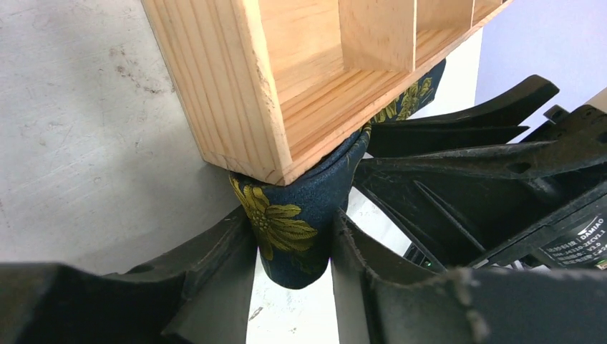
Is distance camera to the spot at pixel [325, 61] smaller than 8 centimeters?
nope
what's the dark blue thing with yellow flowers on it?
a piece of cloth
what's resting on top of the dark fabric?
a wooden tray
Distance from the spot at pixel [217, 88] to the spot at pixel [56, 31]? No need to be exact.
distance from the spot at pixel [56, 31] to the spot at pixel [217, 88] is roughly 5 centimeters
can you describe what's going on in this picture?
a light wooden tray with compartments sits tilted over a dark, flower-patterned cloth on a pale surface. black gripper fingers reach in from the bottom edge around the cloth, and another black gripper-like device is on the right.
